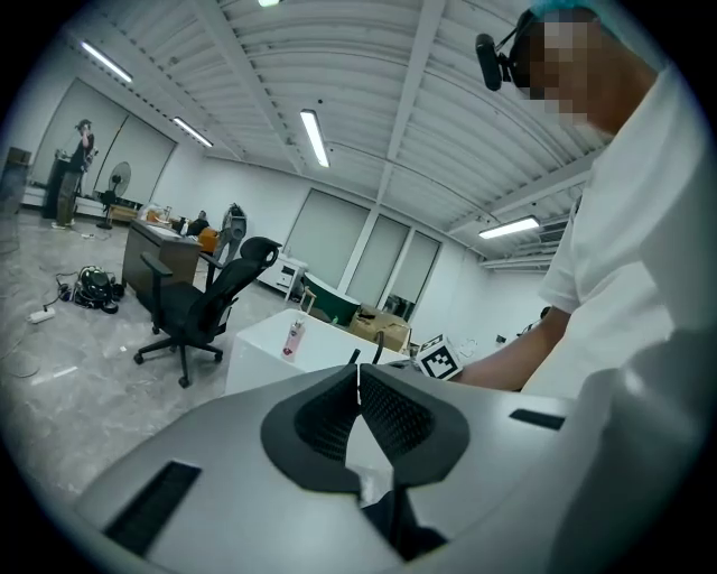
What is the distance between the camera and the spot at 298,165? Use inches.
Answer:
119.2
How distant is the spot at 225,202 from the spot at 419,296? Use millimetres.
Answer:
5373
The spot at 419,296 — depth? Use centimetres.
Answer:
373.8
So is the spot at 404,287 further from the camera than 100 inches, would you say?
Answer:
Yes
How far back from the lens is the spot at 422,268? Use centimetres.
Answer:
371.6
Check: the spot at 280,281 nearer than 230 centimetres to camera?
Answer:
No
